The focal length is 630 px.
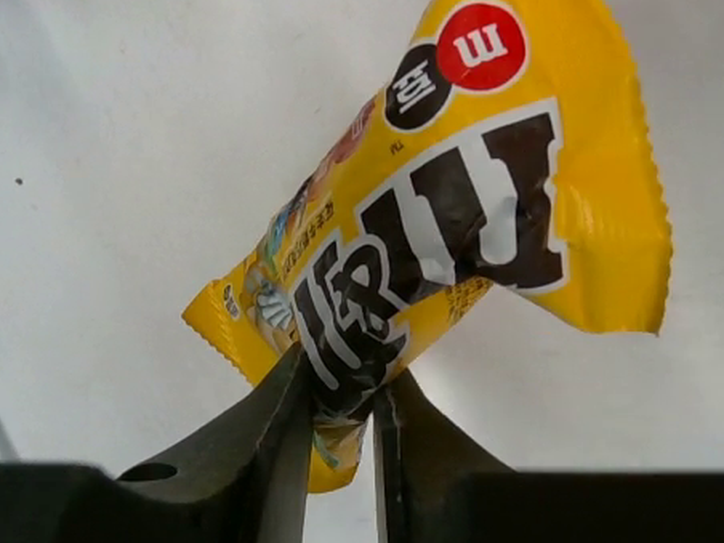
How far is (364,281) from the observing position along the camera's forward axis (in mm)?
104

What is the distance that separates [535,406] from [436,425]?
0.423 feet

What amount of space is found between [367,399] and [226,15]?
0.542 feet

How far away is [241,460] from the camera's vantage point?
0.079m

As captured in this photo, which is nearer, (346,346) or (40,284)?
(346,346)

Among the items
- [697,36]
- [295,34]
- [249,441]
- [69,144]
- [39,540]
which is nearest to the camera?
[39,540]

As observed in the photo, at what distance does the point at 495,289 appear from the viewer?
0.687ft

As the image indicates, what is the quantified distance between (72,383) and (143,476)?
0.212 m

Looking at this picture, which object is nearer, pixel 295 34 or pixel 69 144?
pixel 295 34

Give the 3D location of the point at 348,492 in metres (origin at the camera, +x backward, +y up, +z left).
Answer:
(-0.232, -0.083, 0.005)

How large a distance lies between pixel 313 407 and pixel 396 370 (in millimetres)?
23

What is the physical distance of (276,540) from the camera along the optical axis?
0.272 ft

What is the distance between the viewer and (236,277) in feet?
0.520

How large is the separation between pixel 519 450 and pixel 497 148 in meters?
0.153

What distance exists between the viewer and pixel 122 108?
239 millimetres

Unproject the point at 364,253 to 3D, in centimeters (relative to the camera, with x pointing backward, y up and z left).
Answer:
(-10.3, 0.3, 0.0)

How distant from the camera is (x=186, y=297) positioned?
24.1 cm

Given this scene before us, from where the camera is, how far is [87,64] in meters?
0.241

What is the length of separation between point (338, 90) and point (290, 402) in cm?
14.0

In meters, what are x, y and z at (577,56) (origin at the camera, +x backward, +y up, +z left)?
(-0.090, 0.031, -0.031)

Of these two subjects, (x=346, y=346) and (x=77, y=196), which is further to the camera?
(x=77, y=196)

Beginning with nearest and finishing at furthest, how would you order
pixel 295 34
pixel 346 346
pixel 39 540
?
1. pixel 39 540
2. pixel 346 346
3. pixel 295 34

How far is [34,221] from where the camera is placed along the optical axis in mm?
255
